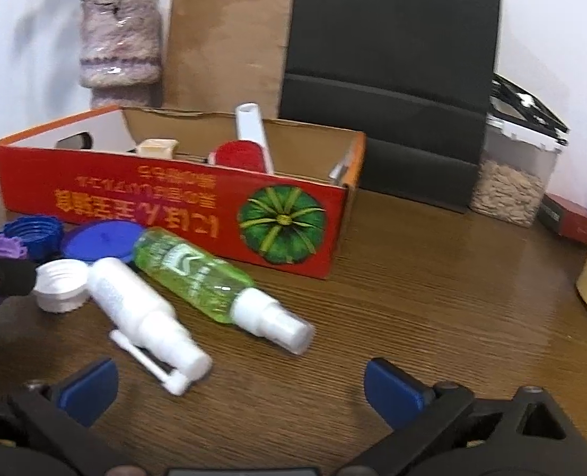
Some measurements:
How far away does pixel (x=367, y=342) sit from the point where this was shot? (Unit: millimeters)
approximately 227 mm
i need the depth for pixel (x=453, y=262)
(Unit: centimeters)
approximately 33.9 cm
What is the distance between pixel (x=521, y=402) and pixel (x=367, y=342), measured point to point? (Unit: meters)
approximately 0.150 m
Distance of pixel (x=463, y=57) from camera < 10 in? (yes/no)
no
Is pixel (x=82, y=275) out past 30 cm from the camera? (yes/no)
no
